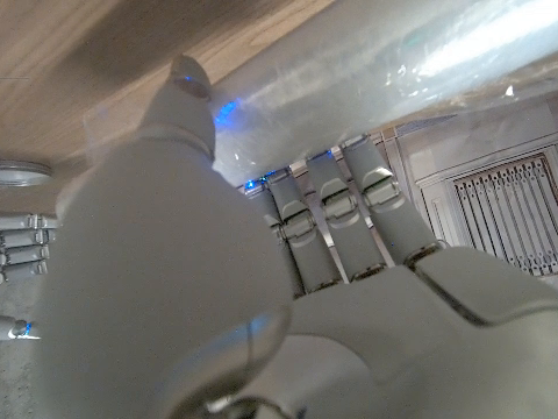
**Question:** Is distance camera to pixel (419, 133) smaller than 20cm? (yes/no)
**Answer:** no

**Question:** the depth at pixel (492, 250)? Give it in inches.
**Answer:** 17.6in

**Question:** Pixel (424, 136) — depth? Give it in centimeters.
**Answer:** 49.5cm

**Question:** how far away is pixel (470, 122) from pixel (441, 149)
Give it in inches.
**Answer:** 2.4in

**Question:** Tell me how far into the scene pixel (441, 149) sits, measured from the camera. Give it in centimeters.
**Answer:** 48.4cm

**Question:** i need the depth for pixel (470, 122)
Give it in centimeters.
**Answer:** 46.4cm

